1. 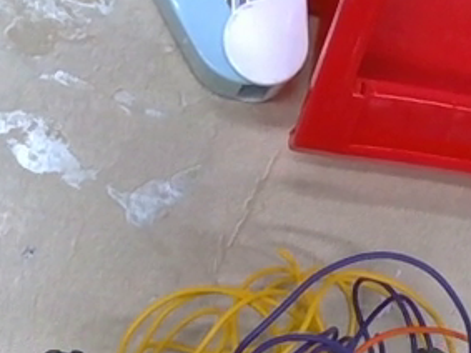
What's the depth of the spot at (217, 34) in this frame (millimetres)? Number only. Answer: 218
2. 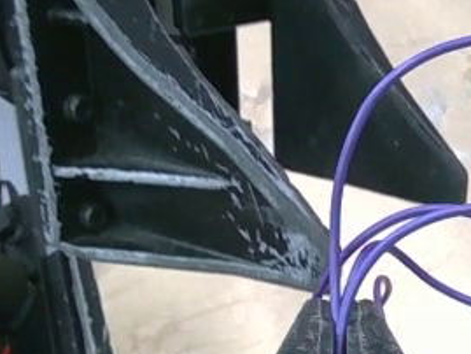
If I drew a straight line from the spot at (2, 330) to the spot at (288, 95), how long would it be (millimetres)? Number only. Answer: 344
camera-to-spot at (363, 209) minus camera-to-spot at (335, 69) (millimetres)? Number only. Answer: 213
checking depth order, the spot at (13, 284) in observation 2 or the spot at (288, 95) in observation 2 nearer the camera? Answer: spot at (288, 95) in observation 2
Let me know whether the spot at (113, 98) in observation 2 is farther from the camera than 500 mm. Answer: No.
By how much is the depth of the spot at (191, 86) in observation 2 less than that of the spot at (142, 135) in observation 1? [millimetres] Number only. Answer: 49
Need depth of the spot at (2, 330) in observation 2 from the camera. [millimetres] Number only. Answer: 532
